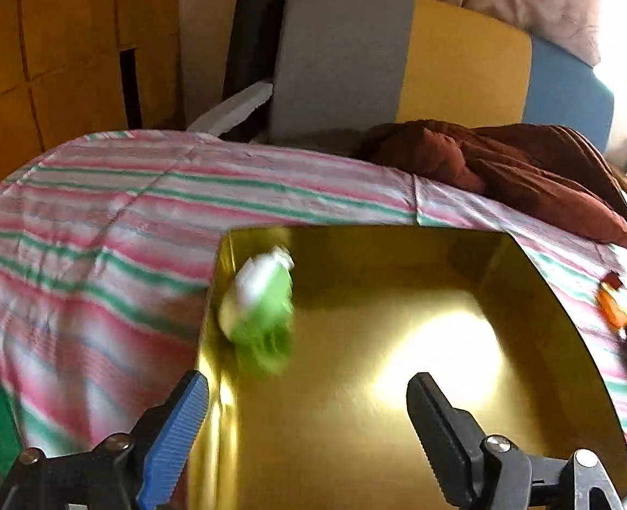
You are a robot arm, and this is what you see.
How far from the camera would you say the point at 549,100 is? In mm, please. No need to be exact. Write numbers in words. -> Seven hundred fifty-two millimetres.
How far from the camera would you say the point at 364,112 is? In mm, please. No need to be exact. Write numbers in words. -> Nine hundred fourteen millimetres.
How far from the camera would you say the point at 548,242 is? In mm, please. No need to be exact. Write numbers in words. -> Three hundred ninety-nine millimetres.
